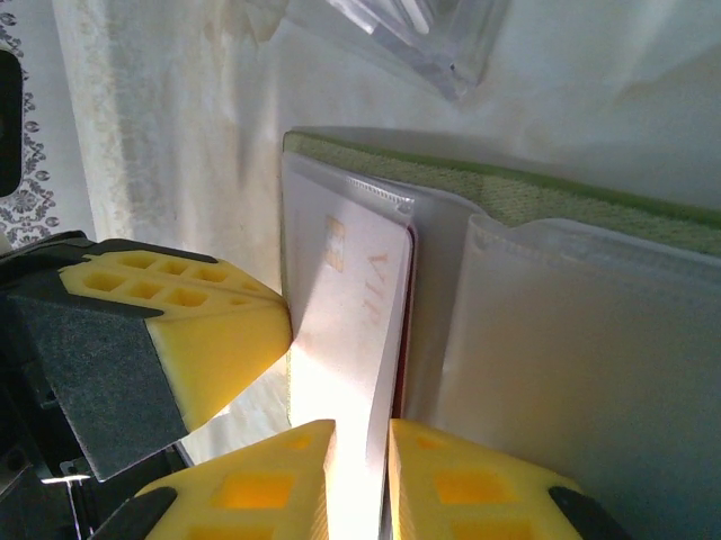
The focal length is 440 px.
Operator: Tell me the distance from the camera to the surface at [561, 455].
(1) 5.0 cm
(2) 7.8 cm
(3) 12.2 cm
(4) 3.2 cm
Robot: 2
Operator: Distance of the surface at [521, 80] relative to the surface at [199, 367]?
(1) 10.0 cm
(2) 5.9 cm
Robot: 1
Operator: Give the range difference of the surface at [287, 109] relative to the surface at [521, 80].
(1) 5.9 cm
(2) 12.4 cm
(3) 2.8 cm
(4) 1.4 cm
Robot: 1
